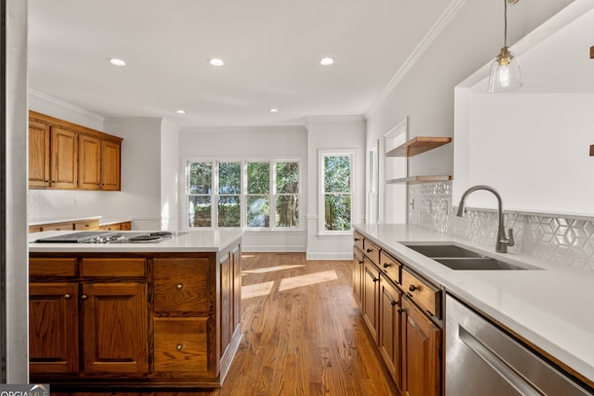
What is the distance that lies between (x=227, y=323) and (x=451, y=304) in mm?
1576

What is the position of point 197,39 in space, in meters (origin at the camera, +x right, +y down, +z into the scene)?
(-0.93, -1.47, 2.85)

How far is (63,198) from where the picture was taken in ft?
16.1

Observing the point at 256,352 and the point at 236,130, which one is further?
the point at 236,130

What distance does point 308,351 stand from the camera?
2453mm

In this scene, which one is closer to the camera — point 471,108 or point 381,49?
point 471,108

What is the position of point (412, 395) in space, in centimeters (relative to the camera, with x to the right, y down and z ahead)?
(57, 98, 153)

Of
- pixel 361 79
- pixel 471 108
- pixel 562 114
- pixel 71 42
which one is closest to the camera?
pixel 562 114

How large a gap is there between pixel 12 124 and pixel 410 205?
3340mm

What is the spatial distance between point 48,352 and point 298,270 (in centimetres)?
350

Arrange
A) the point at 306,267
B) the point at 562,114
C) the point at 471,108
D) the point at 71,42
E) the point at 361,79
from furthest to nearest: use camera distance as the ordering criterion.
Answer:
the point at 306,267 > the point at 361,79 > the point at 71,42 > the point at 471,108 > the point at 562,114

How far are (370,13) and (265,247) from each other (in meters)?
5.03

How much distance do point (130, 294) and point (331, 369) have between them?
1451 mm

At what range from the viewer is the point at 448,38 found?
2.47 metres

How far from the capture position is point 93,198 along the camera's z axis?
5563 millimetres

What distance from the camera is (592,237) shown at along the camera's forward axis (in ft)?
4.10

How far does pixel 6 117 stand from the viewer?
0.60 metres

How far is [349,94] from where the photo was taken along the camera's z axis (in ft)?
14.6

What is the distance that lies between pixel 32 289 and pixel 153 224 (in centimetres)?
415

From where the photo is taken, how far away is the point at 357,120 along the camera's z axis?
5734 mm

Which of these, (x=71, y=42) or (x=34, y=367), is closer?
(x=34, y=367)

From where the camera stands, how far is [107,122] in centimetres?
582

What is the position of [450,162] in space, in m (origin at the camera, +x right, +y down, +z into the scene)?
(1.22, -0.28, 2.43)
